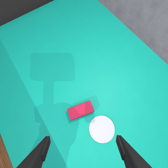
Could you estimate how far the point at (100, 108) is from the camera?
around 41.2 cm
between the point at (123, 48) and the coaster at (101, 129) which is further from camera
the point at (123, 48)
